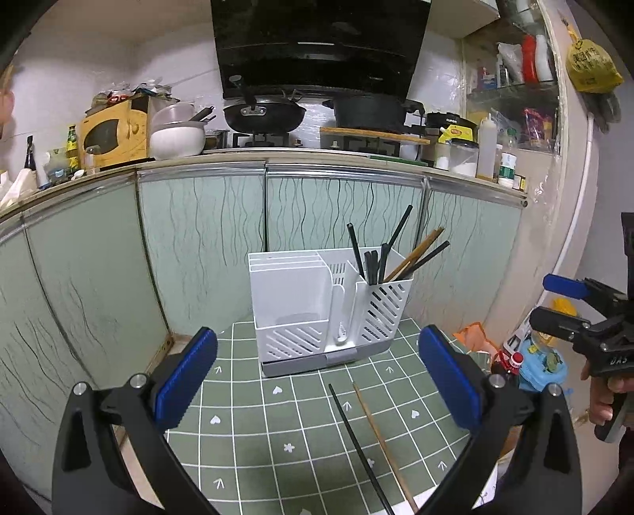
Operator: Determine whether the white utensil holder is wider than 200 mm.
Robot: no
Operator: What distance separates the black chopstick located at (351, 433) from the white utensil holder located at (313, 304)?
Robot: 195 mm
